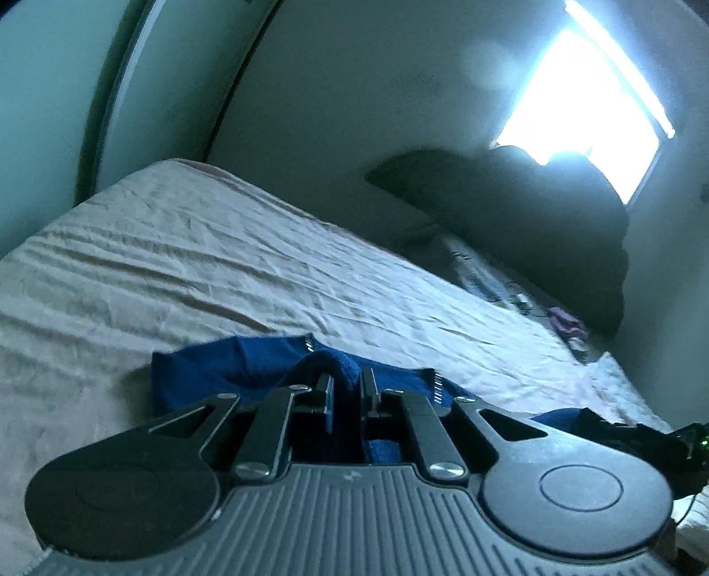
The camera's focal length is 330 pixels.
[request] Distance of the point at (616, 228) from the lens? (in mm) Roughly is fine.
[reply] It's 1503mm away.
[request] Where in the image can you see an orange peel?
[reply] I can't see the orange peel here.
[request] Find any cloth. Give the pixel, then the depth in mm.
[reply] (248, 368), 286mm
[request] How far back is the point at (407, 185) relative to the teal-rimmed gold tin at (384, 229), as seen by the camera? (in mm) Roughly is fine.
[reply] I can't spot any teal-rimmed gold tin.
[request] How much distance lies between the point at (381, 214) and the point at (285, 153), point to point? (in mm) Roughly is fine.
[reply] Straight line: 545mm.
